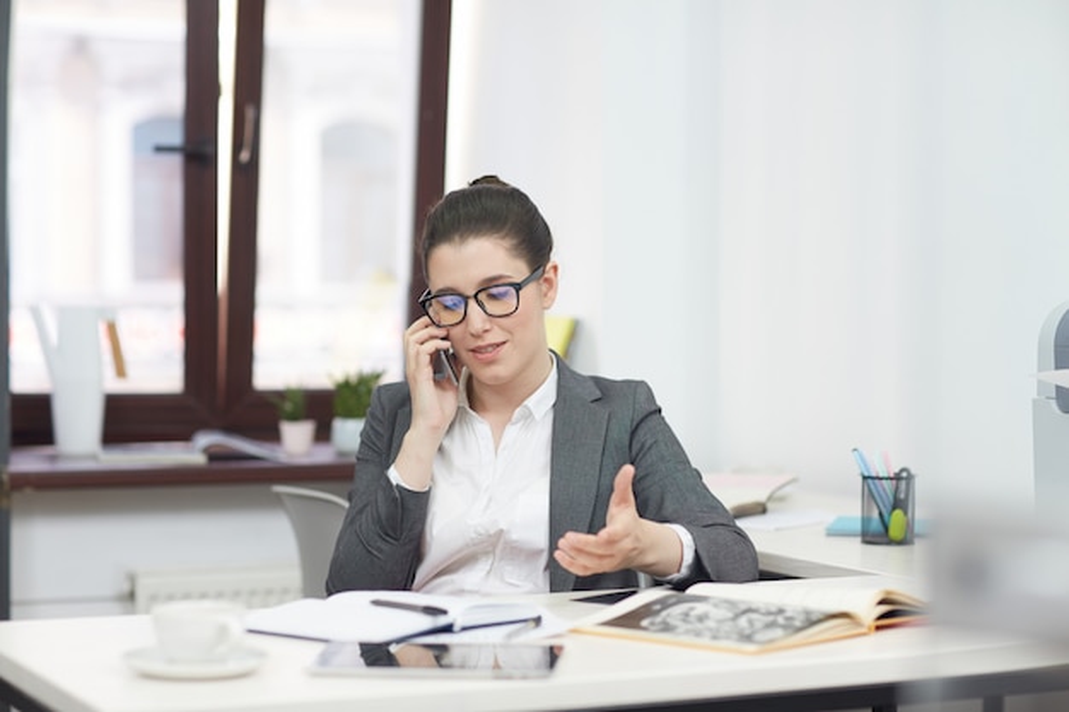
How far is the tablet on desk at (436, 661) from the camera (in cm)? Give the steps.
Endpoints: (315, 659), (556, 662)
True size ≈ 28.4 cm
Size in pixels = √((556 − 315)² + (662 − 659)²) = 241 px
Focal length ≈ 2520 px
Distance from the camera = focal length × true size ÷ size in pixels = 2520 × 28.4 ÷ 241 = 297.0 cm
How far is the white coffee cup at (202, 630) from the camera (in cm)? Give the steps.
Endpoints: (154, 631), (241, 629)
True size ≈ 10.0 cm
Size in pixels = √((241 − 154)² + (631 − 629)²) = 87 px
Distance from the camera = focal length × true size ÷ size in pixels = 2520 × 10.0 ÷ 87 = 289.7 cm
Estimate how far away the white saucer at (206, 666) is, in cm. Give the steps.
Endpoints: (127, 662), (265, 660)
True size ≈ 15.8 cm
Size in pixels = √((265 − 127)² + (662 − 660)²) = 138 px
Distance from the camera = focal length × true size ÷ size in pixels = 2520 × 15.8 ÷ 138 = 288.5 cm
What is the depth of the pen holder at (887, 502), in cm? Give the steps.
Endpoints: (901, 469), (900, 545)
True size ≈ 12.0 cm
Size in pixels = √((901 − 900)² + (545 − 469)²) = 76 px
Distance from the camera = focal length × true size ÷ size in pixels = 2520 × 12.0 ÷ 76 = 397.9 cm
